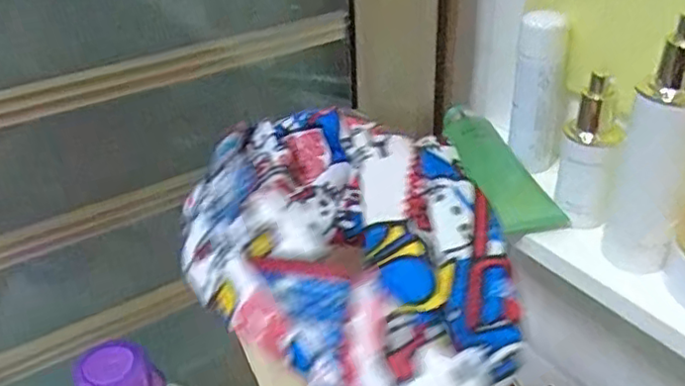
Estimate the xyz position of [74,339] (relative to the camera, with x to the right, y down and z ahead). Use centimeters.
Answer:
(-21.2, 11.6, 49.5)

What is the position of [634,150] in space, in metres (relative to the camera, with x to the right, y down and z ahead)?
(0.177, -0.026, 0.380)

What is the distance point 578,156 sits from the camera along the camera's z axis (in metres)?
0.42

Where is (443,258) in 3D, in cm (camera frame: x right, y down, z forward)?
(3.1, 2.0, 19.4)

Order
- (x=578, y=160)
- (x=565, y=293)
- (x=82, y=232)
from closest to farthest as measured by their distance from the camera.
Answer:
(x=578, y=160) < (x=82, y=232) < (x=565, y=293)

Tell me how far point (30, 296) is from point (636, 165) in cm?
48.8

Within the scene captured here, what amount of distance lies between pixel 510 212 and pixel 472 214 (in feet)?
0.87

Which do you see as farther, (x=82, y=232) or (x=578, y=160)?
(x=82, y=232)

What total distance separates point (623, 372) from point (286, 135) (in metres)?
0.52

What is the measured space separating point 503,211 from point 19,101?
33.3cm

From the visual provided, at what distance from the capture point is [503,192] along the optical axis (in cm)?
46.7

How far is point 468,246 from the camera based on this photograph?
7.68 inches

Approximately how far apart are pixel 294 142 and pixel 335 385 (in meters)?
0.11

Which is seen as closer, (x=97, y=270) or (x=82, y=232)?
(x=82, y=232)

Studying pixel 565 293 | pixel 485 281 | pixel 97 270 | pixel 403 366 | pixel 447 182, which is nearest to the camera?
pixel 403 366

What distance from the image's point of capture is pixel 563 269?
42.9cm

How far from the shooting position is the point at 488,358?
156 mm

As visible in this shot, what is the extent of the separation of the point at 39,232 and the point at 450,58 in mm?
374

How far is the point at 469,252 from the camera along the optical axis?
19.4cm

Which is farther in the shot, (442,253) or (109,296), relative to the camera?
(109,296)

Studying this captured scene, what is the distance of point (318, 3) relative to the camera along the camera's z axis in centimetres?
52.6

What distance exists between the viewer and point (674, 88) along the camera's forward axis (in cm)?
34.4

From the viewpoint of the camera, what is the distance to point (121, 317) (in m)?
0.52
